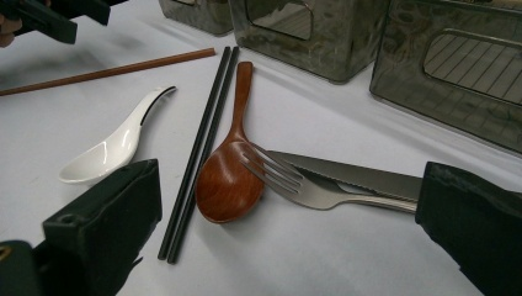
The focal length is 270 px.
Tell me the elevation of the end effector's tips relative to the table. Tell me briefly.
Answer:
The tool tip's height over the table is 5.4 centimetres.
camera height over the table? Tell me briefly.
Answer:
The lens's height over the table is 14.0 centimetres.
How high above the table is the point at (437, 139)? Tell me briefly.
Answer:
The point at (437, 139) is 0.0 centimetres above the table.
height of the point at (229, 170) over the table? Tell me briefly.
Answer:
Relative to the table, the height of the point at (229, 170) is 1.6 centimetres.
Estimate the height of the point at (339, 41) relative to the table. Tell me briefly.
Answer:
Relative to the table, the height of the point at (339, 41) is 3.8 centimetres.
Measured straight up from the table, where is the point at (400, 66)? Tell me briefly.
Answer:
The point at (400, 66) is 3.4 centimetres above the table.
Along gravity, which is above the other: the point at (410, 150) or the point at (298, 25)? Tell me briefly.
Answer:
Of the point at (410, 150) and the point at (298, 25), the point at (298, 25) is higher.
